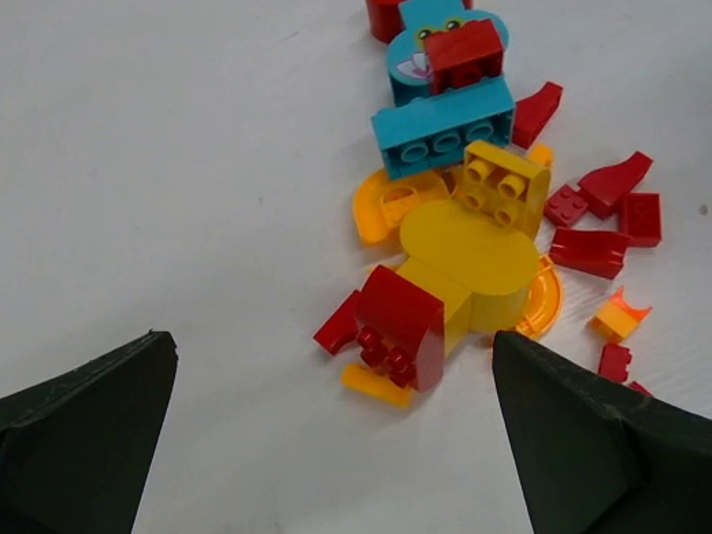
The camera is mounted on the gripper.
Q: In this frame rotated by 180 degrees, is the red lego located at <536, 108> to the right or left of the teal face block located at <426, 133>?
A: left
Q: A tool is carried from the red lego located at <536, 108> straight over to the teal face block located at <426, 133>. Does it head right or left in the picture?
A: left
